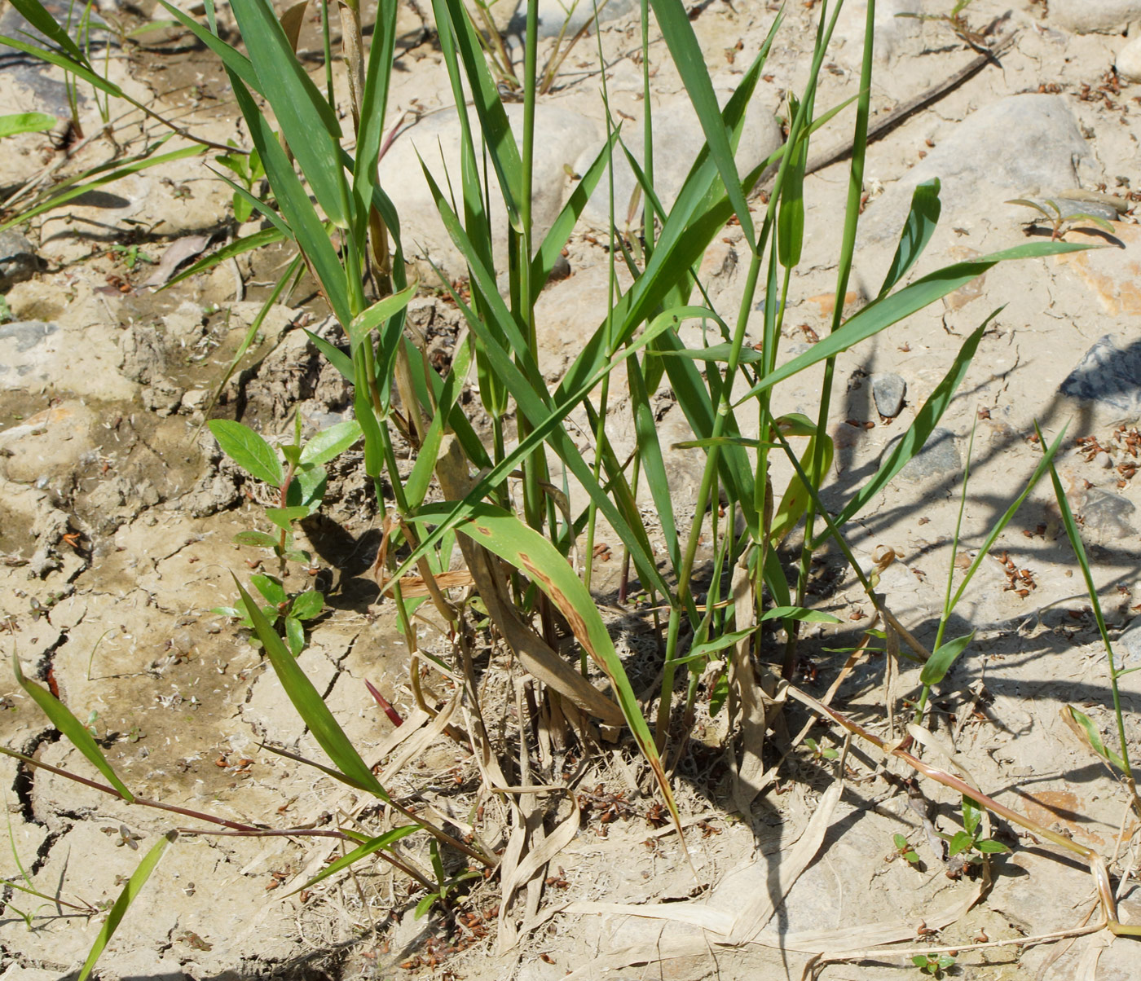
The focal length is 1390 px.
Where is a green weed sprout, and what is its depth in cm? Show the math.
Position in the image: (1061, 218)
Opposite edges: (1006, 202), (1112, 230)
Size in the image = √((1112 − 1006)² + (230 − 202)²) = 110 px
True size ≈ 6.5 cm
Depth = focal length × true size ÷ size in the image = 1390 × 6.5 ÷ 110 = 82.1 cm
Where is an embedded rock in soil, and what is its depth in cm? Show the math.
Position in the image: (992, 163)
Opposite edges: (861, 225), (1076, 125)
Size in the image = √((1076 − 861)² + (225 − 125)²) = 237 px
True size ≈ 15.0 cm
Depth = focal length × true size ÷ size in the image = 1390 × 15.0 ÷ 237 = 88.0 cm
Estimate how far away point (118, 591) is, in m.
0.772
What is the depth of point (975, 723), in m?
0.651
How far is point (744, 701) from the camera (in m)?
0.619
